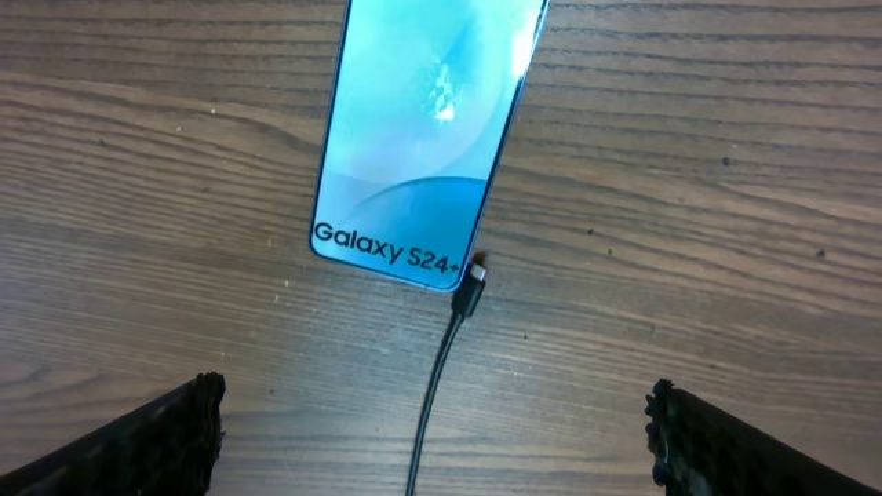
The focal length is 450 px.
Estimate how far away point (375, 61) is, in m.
0.18
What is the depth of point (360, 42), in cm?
17.8
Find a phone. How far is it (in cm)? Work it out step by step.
Position in the image: (436, 54)
Endpoints: (332, 98), (501, 148)
Size in the image = sqrt((501 - 332)^2 + (148 - 98)^2) = 176 px
Actual size ≈ 7.4 cm
Distance from the camera = focal length * actual size / size in the image = 450 * 7.4 / 176 = 18.9 cm
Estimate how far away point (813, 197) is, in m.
0.20
